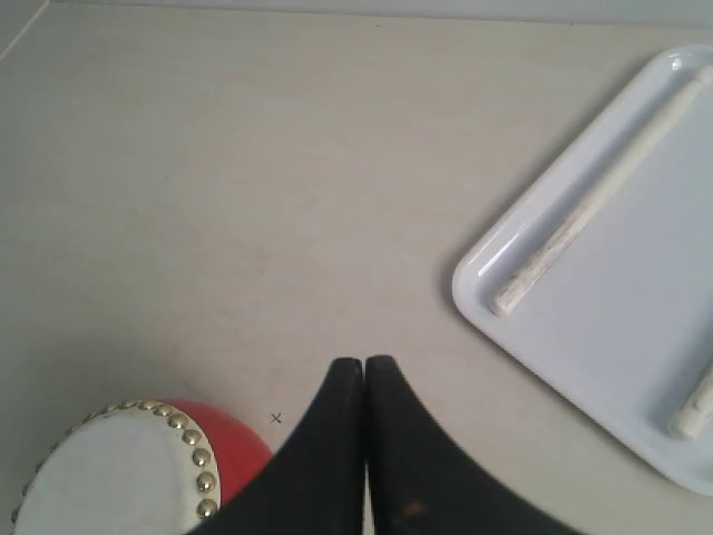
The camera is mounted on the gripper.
distance from camera to the spot at pixel (345, 50)? Measure in meters. Just the number.

0.545

Identify whichever of the spot at pixel (558, 183) and the spot at pixel (182, 99) lies farther from the camera.

spot at pixel (182, 99)

i need the depth for the spot at pixel (319, 252)
Measure in meters. Just the number.

0.436

How far away from the viewer does the spot at pixel (352, 171) sit? Measure in meters. Just the number.

0.465

